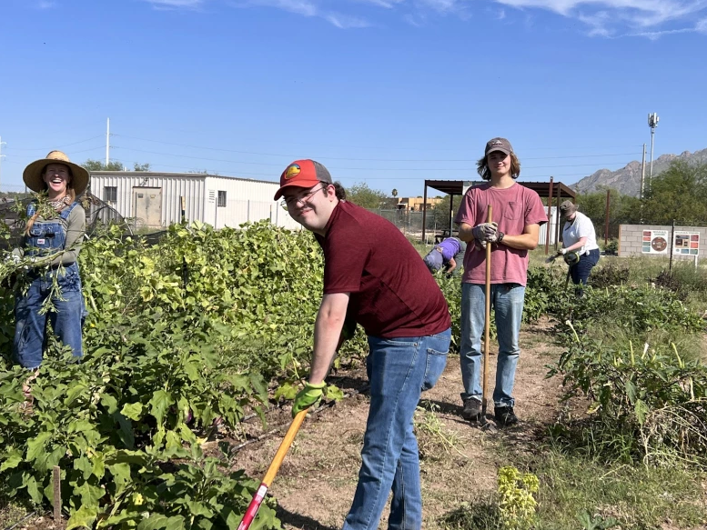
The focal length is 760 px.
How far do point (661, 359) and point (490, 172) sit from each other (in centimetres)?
162

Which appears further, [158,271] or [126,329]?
[158,271]

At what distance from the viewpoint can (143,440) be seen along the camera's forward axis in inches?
164

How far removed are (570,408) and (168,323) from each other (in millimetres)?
2717

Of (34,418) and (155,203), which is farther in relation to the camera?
(155,203)

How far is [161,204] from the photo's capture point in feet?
108

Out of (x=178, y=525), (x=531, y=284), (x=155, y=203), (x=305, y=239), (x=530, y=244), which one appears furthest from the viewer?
(x=155, y=203)

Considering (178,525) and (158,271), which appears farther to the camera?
(158,271)

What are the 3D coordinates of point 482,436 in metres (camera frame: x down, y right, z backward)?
(1.05, 0.79, -4.66)

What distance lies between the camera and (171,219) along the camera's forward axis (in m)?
31.7

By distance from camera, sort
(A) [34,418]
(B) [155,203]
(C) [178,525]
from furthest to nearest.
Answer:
(B) [155,203]
(A) [34,418]
(C) [178,525]

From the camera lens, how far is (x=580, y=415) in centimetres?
513

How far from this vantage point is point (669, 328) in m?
8.29

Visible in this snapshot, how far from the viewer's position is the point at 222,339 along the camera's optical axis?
406 cm

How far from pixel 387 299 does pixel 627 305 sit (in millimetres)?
6684

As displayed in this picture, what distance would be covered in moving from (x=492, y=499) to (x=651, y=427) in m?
1.15

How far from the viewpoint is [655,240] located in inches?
687

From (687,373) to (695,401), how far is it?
0.17 meters

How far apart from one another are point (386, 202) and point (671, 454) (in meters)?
54.9

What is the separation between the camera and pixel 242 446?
429 centimetres

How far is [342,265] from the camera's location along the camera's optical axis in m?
2.66

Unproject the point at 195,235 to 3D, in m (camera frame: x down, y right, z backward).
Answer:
(-0.24, -1.26, -6.00)

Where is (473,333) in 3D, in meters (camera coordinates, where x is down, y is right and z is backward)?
(0.44, 0.77, -4.86)
